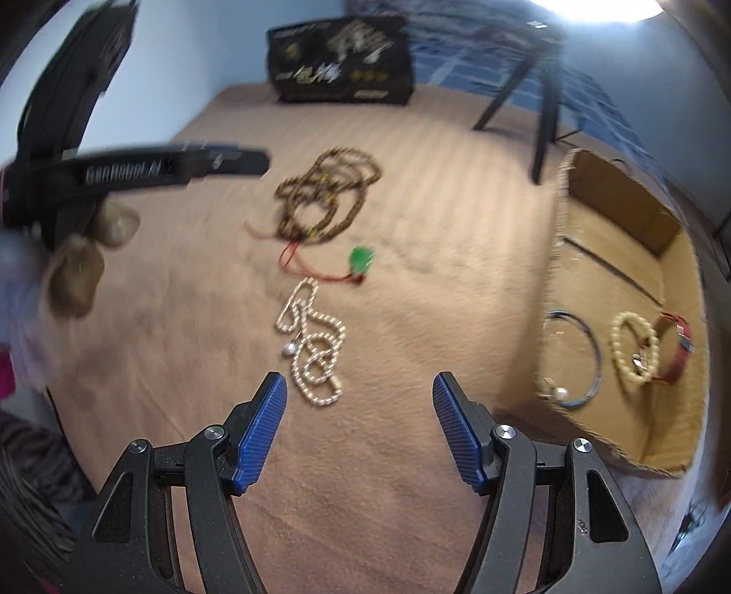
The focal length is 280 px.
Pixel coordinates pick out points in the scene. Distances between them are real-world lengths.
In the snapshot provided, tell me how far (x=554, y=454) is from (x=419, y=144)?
330mm

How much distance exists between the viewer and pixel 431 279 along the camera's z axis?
0.206 m

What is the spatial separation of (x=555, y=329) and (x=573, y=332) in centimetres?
1.7

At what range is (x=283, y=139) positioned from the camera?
33.2cm

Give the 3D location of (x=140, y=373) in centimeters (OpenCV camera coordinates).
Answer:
(-20.5, 6.6, 19.8)

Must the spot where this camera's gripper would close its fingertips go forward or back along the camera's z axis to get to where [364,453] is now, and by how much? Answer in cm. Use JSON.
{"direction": "forward", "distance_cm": 2.7}

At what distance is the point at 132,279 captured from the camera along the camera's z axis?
0.828ft

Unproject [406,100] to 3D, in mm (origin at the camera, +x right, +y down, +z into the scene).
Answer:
(71, -309, 343)

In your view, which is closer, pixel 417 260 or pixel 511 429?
pixel 511 429

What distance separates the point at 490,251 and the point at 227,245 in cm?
24.0

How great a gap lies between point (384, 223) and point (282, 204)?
0.352 feet

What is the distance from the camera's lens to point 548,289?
0.405 ft

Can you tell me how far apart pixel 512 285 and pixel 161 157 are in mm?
232

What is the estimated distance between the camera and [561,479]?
57 millimetres

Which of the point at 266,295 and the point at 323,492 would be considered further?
the point at 266,295

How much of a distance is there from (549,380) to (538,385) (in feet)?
0.236

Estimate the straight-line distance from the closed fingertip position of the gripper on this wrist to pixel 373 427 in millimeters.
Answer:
53

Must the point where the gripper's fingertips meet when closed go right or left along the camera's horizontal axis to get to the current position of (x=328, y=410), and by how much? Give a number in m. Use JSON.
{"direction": "left", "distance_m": 0.021}

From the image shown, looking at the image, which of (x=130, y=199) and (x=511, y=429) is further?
(x=130, y=199)

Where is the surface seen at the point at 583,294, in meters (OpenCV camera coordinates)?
(0.185, -0.007, 0.178)

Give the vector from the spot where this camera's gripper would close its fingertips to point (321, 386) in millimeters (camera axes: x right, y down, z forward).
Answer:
(-26, 18, 50)

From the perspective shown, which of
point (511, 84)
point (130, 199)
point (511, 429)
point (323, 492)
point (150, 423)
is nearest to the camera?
point (511, 429)

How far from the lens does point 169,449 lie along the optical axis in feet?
0.213

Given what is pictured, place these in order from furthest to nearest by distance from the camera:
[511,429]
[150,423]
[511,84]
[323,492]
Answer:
[511,84] > [150,423] > [323,492] > [511,429]

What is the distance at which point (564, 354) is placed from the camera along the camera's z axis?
0.519ft

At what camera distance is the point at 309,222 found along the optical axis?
24.7cm

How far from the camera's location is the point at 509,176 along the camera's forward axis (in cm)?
25.7
